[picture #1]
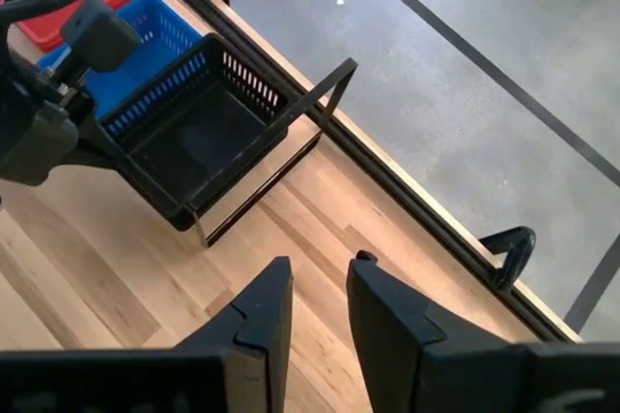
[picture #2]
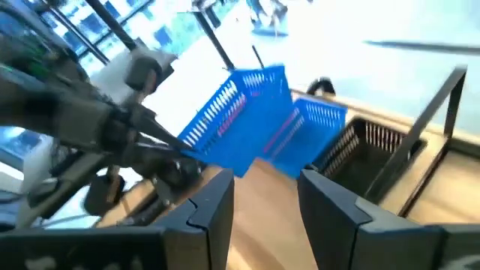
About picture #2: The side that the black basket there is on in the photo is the right.
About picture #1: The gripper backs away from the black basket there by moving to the right.
